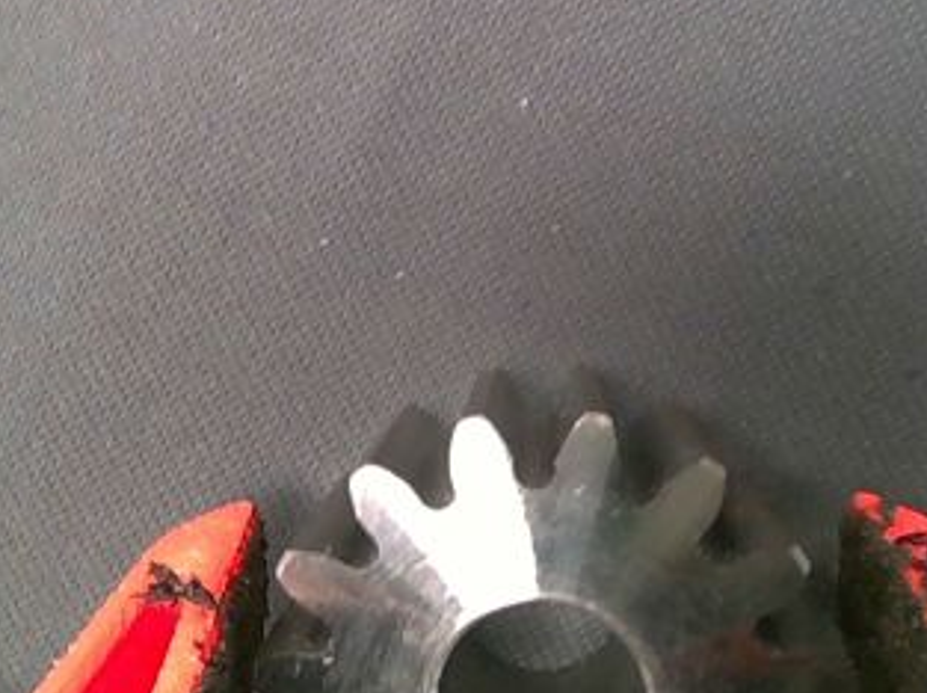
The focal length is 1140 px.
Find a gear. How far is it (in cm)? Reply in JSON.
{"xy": [540, 682], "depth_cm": 9.3}
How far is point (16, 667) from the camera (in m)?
0.107
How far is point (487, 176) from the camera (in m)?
0.103
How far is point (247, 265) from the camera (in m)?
0.104
